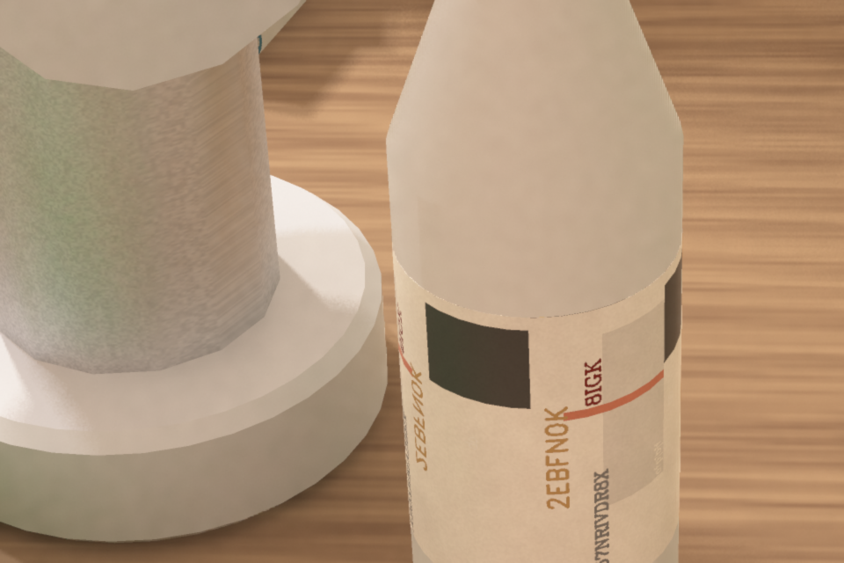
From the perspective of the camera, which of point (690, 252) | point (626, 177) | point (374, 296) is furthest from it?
point (690, 252)

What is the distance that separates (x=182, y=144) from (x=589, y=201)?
13.8cm

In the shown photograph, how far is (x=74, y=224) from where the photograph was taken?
0.627 meters

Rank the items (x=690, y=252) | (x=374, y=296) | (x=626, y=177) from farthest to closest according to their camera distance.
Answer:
(x=690, y=252)
(x=374, y=296)
(x=626, y=177)

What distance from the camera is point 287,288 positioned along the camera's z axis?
2.226 feet

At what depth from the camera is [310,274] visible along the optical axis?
2.240ft

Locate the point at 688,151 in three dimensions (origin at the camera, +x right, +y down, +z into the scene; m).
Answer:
(0.078, -0.038, 0.785)

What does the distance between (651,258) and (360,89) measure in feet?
0.987

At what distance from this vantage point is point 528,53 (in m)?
0.507

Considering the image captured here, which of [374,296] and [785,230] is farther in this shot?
[785,230]

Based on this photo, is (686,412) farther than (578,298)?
Yes

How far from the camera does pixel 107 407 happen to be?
2.107 feet

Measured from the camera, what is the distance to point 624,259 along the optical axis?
0.527 m

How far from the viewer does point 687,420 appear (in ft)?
2.243

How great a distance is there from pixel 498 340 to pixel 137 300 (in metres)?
0.135

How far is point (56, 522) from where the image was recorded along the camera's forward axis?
64.9cm

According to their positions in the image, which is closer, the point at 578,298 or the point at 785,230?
the point at 578,298

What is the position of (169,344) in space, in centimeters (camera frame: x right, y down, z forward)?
(-6.1, 1.5, 65.0)

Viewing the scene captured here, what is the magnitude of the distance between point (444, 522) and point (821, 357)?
167 millimetres

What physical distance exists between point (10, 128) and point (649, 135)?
16.9 cm

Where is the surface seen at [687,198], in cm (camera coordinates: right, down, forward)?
(7.6, -2.4, 76.5)

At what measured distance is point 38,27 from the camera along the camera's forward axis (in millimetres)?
570
